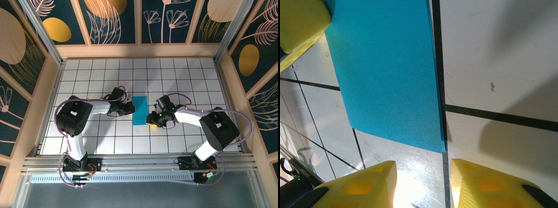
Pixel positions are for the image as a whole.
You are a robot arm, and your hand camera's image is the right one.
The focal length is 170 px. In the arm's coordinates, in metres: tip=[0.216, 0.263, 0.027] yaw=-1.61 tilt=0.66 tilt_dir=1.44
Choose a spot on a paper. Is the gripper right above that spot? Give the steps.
Paper: pixel (384, 73)
Going straight down, the gripper lands at: (439, 152)
Error right in the picture ≈ -0.041 m
Error up in the picture ≈ 0.044 m
Picture right, in the arm's axes = (cos(yaw), sin(yaw)) = (cos(-1.61), sin(-1.61)) = (-0.039, -0.999)
Picture up, in the arm's axes = (-sin(yaw), cos(yaw)) = (0.999, -0.039)
Move = error right × picture right + error up × picture up = -0.041 × (-0.039, -0.999) + 0.044 × (0.999, -0.039) = (0.046, 0.039) m
Goal = tip + move = (0.216, 0.263) + (0.046, 0.039) = (0.262, 0.302) m
Length of the move = √(0.046² + 0.039²) = 0.060 m
Lined up (within 0.02 m)? 0.060 ≥ 0.02, so no
